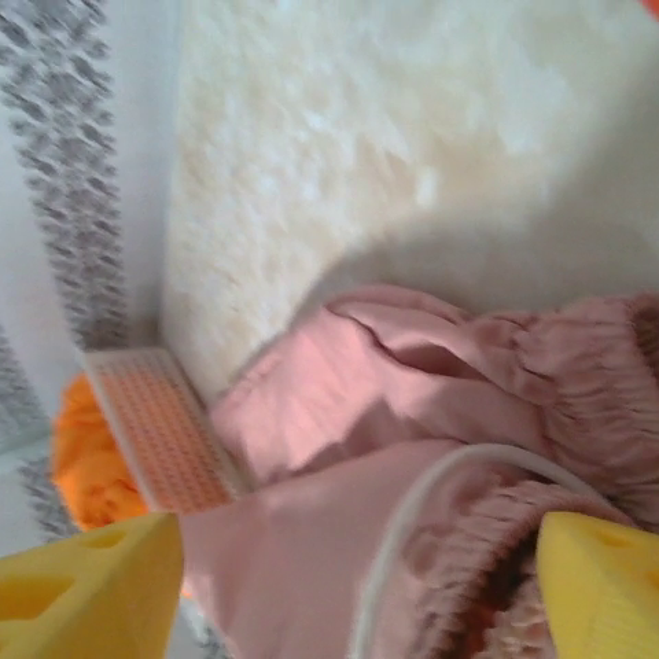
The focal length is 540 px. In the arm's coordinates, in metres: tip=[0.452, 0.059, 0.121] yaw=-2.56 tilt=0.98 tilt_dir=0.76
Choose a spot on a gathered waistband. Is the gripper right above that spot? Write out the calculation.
Gathered waistband: at (604, 398)
Going straight down, the gripper lands at: (644, 365)
Error right in the picture ≈ -0.006 m
Error up in the picture ≈ -0.014 m
Picture right, in the arm's axes = (cos(yaw), sin(yaw)) = (cos(-2.56), sin(-2.56)) = (-0.836, -0.549)
Picture up, in the arm's axes = (-sin(yaw), cos(yaw)) = (0.549, -0.836)
Move = error right × picture right + error up × picture up = -0.006 × (-0.836, -0.549) + (-0.014) × (0.549, -0.836) = (-0.003, 0.015) m
Target = tip + move = (0.452, 0.059) + (-0.003, 0.015) = (0.449, 0.074) m
Distance to move = √((-0.003)² + 0.015²) = 0.015 m
Lined up (within 0.02 m)? 0.015 < 0.02, so yes
